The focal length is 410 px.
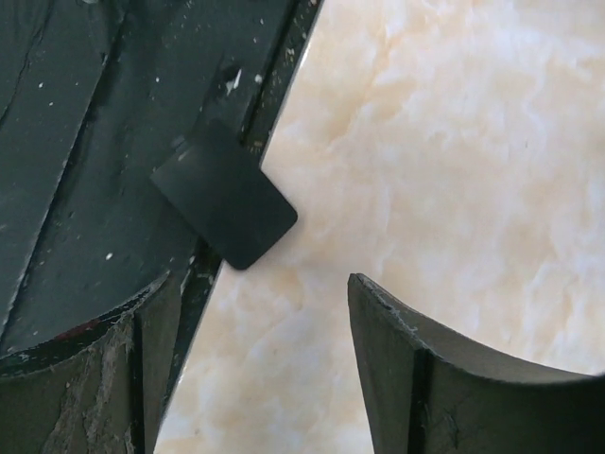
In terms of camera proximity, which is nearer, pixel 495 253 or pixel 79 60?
pixel 79 60

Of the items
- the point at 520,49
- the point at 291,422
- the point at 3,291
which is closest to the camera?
the point at 3,291

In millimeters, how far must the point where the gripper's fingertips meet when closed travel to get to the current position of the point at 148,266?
54

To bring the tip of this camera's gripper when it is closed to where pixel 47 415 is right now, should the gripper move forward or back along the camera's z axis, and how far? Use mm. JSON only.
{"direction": "back", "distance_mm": 90}

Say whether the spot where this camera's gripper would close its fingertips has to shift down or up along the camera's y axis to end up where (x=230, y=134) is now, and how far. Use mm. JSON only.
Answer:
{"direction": "up", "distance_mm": 61}

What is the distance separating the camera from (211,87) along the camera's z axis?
17.1cm

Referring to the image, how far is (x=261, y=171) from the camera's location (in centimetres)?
17.9

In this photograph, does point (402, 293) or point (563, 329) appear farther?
point (563, 329)

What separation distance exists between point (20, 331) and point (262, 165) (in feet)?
0.40

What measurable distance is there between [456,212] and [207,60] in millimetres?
136

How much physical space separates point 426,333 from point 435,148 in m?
0.13

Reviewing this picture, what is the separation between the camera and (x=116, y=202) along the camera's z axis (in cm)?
16.3

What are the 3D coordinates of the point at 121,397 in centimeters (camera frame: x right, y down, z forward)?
(-4.0, 3.8, 8.7)

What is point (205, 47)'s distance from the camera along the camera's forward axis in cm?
17.0

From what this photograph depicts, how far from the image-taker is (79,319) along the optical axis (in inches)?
6.33

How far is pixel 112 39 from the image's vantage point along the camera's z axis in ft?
0.52

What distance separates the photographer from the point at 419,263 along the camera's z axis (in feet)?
0.66

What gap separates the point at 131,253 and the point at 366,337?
0.10 metres

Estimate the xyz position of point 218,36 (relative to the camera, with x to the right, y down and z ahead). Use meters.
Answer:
(-0.036, -0.081, 0.171)

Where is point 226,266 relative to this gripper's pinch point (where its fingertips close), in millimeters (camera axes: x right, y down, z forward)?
(-19, -4, 30)

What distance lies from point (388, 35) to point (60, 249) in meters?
0.17

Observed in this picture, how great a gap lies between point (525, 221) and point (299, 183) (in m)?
0.12

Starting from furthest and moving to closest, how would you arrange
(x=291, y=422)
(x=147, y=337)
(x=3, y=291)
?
(x=291, y=422) → (x=3, y=291) → (x=147, y=337)

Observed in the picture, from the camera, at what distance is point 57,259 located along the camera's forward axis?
0.16m

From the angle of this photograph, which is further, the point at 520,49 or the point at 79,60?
the point at 520,49

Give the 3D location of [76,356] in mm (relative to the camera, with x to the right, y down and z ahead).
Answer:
(-44, 25, 76)

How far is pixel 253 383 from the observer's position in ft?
0.60
